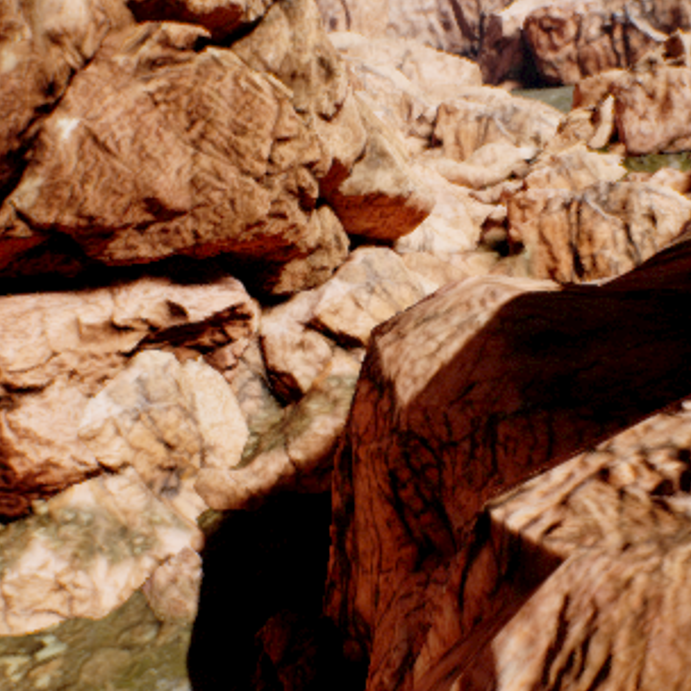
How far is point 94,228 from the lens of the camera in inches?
1245

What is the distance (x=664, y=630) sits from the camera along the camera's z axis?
18.7 ft

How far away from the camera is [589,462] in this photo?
28.6 feet

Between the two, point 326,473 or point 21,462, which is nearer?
point 21,462

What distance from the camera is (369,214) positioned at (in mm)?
42687

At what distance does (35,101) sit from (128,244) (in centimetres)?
656

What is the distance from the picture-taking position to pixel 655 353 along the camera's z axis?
15.7 meters

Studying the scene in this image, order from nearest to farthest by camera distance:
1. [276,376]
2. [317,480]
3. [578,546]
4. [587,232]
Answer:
[578,546] < [317,480] < [276,376] < [587,232]

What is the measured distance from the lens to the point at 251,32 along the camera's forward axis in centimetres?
3700

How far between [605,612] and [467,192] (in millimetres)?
54933

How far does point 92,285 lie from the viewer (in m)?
35.3

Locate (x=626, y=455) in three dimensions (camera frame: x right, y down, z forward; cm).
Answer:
(341, 133, 847)

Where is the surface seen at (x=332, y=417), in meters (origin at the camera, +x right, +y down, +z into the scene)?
(-0.45, 3.58, 36.78)

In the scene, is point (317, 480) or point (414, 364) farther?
point (317, 480)

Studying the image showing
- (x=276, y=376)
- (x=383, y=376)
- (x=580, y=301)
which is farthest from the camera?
(x=276, y=376)

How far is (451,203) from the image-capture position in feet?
173

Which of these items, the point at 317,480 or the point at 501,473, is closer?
the point at 501,473

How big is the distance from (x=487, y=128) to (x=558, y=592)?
76070mm

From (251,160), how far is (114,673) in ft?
70.5

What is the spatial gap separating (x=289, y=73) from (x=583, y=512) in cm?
3424

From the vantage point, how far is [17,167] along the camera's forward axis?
30.0 m

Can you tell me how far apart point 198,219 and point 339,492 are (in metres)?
16.4

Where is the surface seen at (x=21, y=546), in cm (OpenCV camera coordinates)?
(-1282, 808, 3075)
